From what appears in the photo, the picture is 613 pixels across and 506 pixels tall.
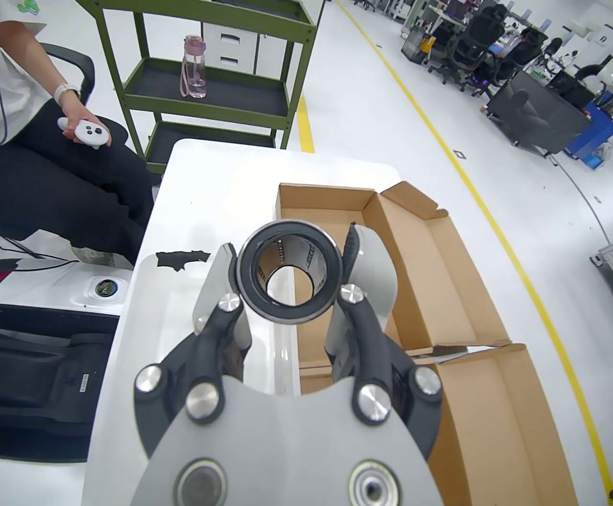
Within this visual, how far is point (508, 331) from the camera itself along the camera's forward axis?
112.3 cm

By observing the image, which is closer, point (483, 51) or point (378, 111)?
point (378, 111)

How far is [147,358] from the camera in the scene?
12.33 inches

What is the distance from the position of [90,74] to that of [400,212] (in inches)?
36.73

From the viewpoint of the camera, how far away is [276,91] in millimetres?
1086

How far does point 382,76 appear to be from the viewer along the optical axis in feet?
8.59

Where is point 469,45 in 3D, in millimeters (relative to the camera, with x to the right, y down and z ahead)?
(2255, -2597, 2741)

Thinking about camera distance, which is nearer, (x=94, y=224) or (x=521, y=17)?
(x=94, y=224)

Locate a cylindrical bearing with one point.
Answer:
[290,316]

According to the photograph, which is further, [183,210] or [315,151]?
[315,151]

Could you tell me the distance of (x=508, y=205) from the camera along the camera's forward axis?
5.685 ft

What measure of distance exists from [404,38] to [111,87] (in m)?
4.75

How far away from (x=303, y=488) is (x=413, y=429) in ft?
0.11

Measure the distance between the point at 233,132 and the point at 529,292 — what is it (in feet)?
6.51

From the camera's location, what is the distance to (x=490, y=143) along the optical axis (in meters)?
2.29

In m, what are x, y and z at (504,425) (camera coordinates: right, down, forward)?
(0.329, 0.292, 0.326)

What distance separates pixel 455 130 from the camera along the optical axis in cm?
225.0

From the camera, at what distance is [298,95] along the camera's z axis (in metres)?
0.87
